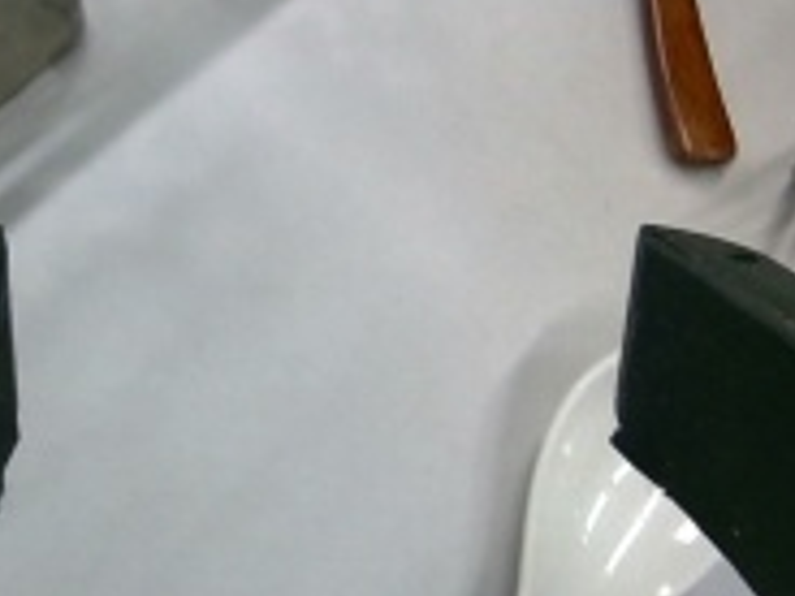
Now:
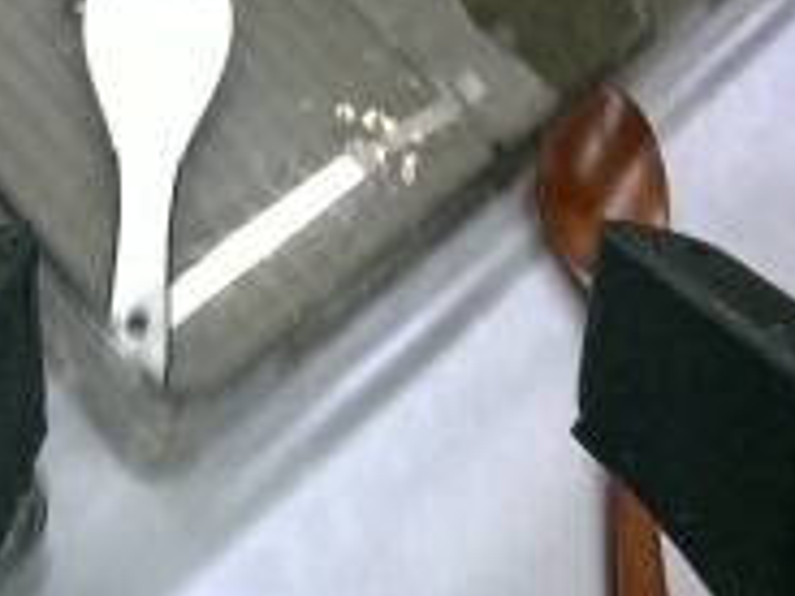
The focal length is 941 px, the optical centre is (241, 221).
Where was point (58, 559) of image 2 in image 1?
[98, 32]
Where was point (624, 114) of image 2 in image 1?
out of view
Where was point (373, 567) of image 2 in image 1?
[410, 27]
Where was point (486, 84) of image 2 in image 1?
out of view
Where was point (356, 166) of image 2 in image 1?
out of view
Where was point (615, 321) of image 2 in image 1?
on the gripper
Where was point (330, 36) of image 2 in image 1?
out of view
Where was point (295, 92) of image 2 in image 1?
out of view
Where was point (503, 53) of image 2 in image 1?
out of view
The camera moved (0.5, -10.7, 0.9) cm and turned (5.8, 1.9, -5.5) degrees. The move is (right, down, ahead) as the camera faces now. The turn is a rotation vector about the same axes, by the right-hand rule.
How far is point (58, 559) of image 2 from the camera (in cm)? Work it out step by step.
Match in image 1: (98, 32)
Lens distortion: small
Without the rotation = (98, 32) rotated by (-5.8, -1.9, 5.5) degrees = (83, 114)
Disparity in y = 114 - 559 = -445 px
Pixels from centre = 114 - 221 = -107 px
Depth = (focal length * move down - pixels from centre * move ahead) / disparity = (941 * (-10.7) - (-107) * 0.9) / (-445) = (-10068.7 - (-96.3)) / (-445) = -9972.4 / (-445) = 22.4 cm
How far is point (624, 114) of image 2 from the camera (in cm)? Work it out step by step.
Match in image 1: out of view, so can't triangulate
Depth by eye: about 28.1 cm
